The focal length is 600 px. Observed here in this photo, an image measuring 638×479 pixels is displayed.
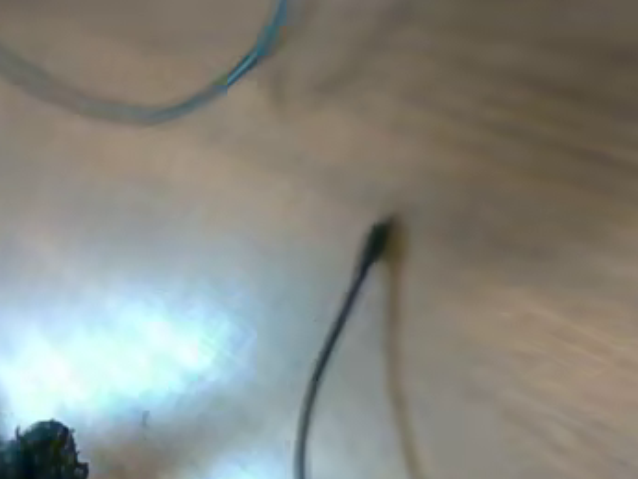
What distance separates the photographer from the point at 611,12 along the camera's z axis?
0.240m

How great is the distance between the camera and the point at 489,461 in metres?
0.235

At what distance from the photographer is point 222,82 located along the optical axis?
0.383 m

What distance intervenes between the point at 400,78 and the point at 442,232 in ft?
0.278

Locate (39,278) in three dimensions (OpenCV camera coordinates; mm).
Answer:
(-207, 29, 467)

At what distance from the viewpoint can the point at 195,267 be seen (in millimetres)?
364

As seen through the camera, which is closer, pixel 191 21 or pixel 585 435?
pixel 585 435

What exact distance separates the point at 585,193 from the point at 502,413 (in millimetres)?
94

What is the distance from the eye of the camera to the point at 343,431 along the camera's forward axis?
10.98 inches

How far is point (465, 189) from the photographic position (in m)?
0.264

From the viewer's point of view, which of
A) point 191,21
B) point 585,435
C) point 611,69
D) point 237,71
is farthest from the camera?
point 191,21

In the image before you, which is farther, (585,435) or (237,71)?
(237,71)

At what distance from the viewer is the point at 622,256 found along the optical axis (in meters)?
0.218

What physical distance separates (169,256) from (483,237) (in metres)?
0.206

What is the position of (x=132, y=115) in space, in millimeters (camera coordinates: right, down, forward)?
(-131, -88, 438)

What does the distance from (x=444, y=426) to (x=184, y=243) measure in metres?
0.199

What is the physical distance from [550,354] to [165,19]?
1.155 ft

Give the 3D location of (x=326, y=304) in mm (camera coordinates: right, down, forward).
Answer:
(4, 32, 299)

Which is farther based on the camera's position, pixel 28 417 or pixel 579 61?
pixel 28 417

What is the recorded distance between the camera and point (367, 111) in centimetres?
30.8

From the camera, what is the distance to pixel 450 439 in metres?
0.246

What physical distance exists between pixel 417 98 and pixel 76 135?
0.299 m

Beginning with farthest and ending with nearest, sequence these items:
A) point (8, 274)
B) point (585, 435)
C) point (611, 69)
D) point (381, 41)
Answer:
point (8, 274) > point (381, 41) > point (611, 69) > point (585, 435)
